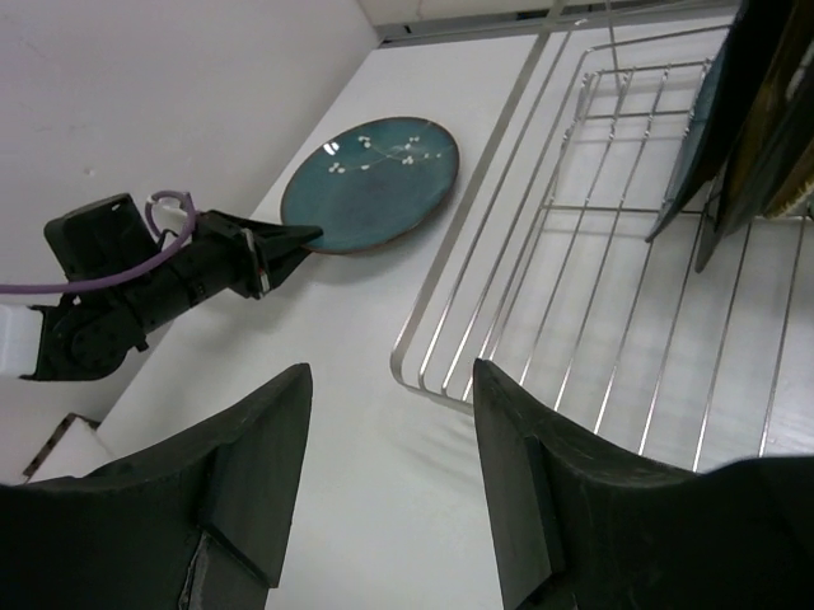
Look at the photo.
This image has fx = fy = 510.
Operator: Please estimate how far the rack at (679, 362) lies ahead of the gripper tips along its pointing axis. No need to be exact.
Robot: 4 in.
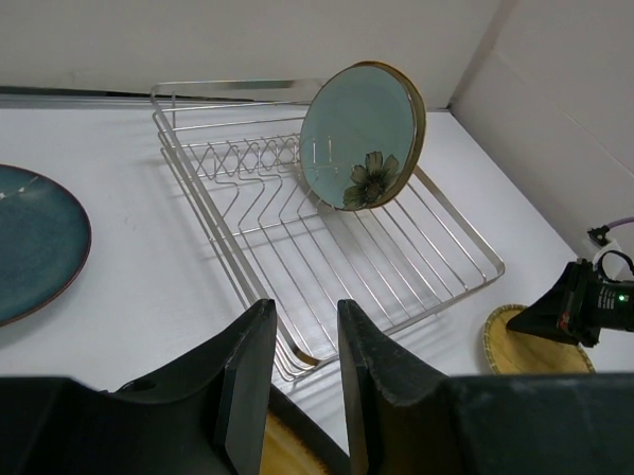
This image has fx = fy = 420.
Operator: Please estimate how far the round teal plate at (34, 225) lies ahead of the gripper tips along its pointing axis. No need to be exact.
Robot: 9 in.
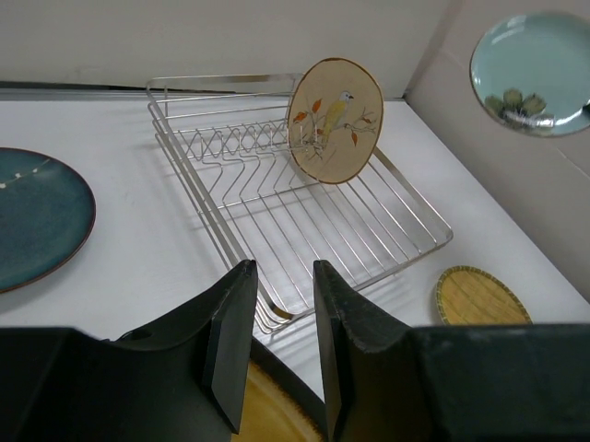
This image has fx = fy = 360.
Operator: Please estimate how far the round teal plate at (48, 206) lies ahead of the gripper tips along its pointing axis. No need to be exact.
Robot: 8 in.
